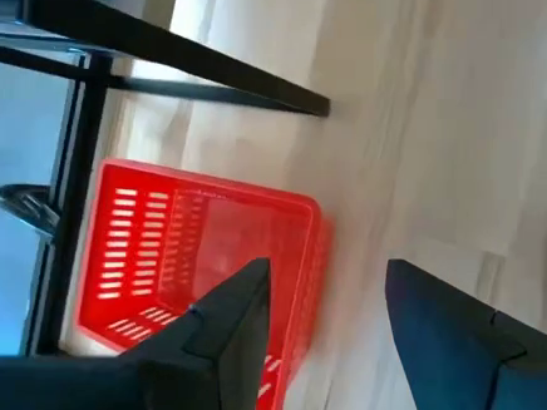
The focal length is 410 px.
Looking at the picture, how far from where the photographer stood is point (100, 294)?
0.893ft

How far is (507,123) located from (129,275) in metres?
0.251

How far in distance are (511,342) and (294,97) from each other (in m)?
0.169

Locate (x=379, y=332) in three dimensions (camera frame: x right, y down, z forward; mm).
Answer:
(60, 73, 227)

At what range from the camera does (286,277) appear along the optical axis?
255mm

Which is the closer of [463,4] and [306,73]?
[463,4]

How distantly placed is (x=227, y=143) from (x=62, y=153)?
0.497 feet

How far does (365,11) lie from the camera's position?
0.240m

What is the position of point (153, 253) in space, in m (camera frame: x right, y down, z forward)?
(-0.085, 0.035, 0.296)

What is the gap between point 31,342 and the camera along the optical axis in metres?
0.349

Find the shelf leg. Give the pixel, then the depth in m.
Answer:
[190, 60], 0.141 m

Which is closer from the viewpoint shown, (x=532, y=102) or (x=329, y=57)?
(x=532, y=102)

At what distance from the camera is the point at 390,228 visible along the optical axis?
22.7 centimetres

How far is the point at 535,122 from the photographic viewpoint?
19.4 cm

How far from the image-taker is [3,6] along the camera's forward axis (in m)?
0.096

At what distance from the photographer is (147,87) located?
1.055 ft

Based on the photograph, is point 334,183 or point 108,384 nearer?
point 108,384

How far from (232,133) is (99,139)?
132 millimetres
